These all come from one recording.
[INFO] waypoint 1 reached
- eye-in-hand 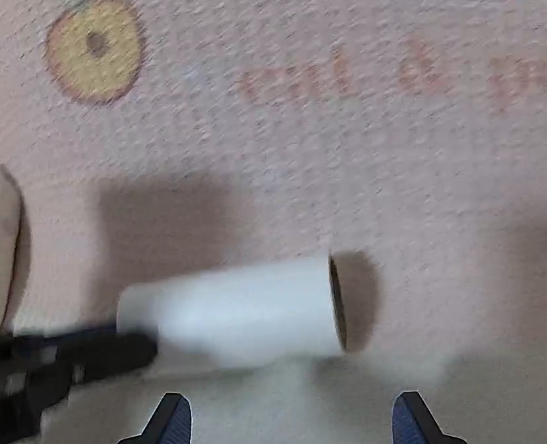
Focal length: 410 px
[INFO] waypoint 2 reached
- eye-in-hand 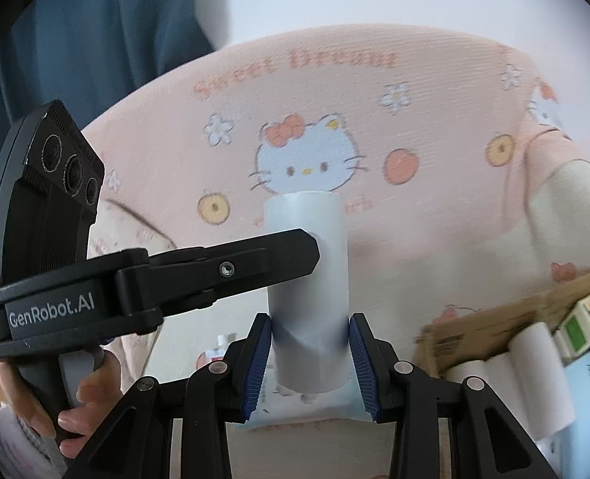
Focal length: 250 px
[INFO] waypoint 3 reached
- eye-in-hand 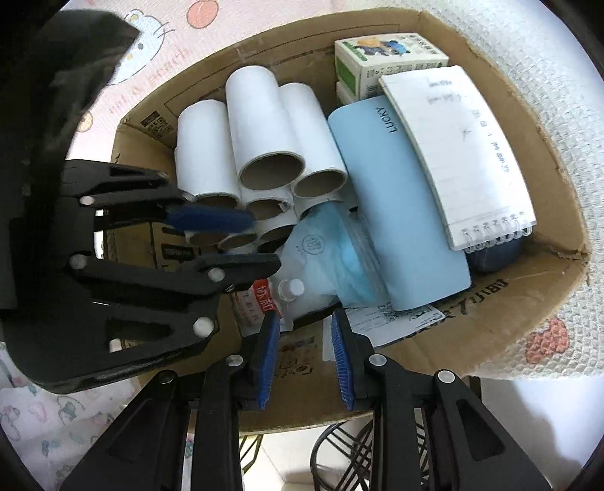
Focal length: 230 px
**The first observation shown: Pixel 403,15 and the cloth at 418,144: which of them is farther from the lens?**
the cloth at 418,144

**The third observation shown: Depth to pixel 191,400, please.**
2.4 inches

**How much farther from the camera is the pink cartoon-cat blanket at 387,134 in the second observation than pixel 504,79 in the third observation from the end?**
8.6 inches

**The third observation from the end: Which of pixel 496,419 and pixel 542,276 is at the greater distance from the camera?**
pixel 542,276

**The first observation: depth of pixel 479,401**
6.7 inches

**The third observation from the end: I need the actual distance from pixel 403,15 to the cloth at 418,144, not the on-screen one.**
2.6 inches

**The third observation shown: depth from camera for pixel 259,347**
3.4 inches

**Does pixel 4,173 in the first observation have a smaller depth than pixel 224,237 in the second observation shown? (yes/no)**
yes

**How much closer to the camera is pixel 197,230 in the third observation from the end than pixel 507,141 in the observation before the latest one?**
2.9 inches

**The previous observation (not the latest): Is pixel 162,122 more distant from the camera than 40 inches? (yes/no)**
no

